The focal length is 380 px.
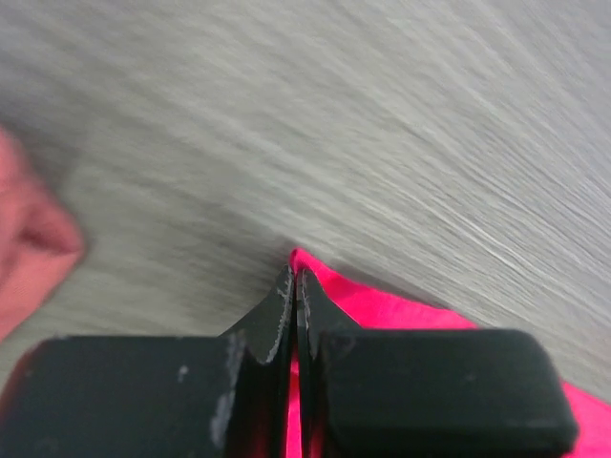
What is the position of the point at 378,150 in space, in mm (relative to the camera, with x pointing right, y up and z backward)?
(32, 36, -167)

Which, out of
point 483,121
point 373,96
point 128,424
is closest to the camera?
point 128,424

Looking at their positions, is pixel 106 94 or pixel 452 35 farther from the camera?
pixel 452 35

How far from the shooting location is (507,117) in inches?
7.85

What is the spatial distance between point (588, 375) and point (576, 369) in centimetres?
1.9

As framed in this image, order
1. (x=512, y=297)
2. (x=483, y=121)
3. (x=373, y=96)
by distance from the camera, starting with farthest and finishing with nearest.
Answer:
(x=512, y=297) > (x=483, y=121) > (x=373, y=96)

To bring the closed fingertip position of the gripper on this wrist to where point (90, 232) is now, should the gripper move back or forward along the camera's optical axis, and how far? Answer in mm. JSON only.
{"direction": "back", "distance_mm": 27}

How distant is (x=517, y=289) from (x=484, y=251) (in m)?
0.040

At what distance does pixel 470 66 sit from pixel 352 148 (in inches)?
3.15

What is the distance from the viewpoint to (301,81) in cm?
14.8

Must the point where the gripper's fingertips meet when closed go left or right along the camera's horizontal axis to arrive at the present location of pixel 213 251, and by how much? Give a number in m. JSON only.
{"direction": "left", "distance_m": 0.032}

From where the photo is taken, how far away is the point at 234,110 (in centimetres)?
13.8

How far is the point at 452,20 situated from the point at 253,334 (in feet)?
0.572

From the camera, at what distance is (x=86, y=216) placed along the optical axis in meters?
0.121

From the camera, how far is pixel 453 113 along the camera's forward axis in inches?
7.21

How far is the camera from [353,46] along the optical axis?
0.510 ft

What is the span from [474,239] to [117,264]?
0.171 meters

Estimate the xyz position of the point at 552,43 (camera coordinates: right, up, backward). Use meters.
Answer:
(0.138, 0.105, -0.208)

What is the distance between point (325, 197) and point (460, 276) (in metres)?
0.092

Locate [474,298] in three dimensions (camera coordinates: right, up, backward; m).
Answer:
(0.092, -0.037, -0.204)

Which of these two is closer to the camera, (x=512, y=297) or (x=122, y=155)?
(x=122, y=155)

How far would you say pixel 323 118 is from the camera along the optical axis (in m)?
0.154

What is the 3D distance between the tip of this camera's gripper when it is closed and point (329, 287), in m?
0.020

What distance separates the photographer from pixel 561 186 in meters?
0.227

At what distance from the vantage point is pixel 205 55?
0.131 metres

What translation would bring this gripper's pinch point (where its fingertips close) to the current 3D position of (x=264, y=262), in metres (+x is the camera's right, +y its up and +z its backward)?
(-0.013, 0.006, -0.001)
